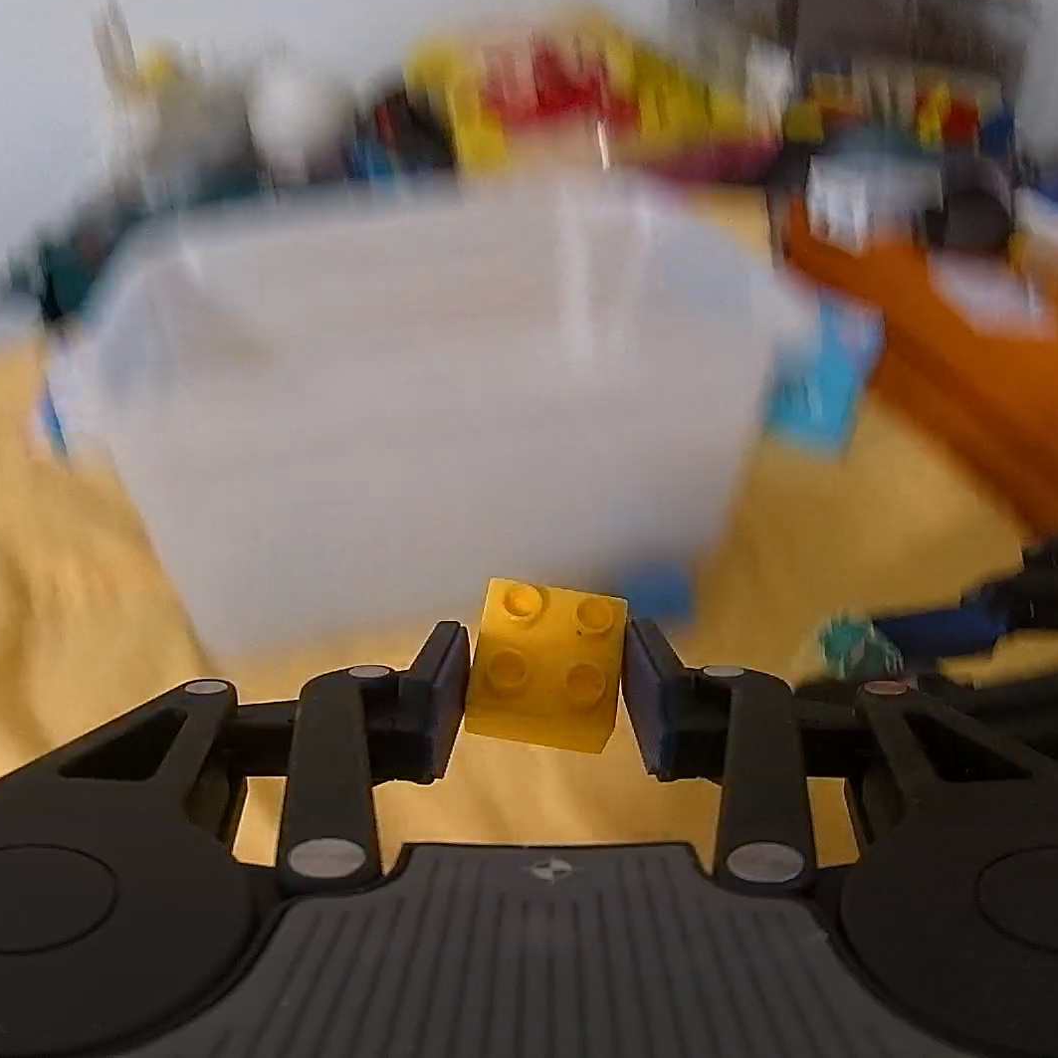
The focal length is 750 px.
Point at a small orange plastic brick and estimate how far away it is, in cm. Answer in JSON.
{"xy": [546, 660], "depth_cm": 14.3}
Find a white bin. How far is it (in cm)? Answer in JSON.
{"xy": [353, 417], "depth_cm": 22.9}
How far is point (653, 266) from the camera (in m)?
0.377
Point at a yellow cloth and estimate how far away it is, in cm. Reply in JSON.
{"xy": [33, 619], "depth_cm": 28.7}
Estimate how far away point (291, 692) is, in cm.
28.2
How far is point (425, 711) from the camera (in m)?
0.105
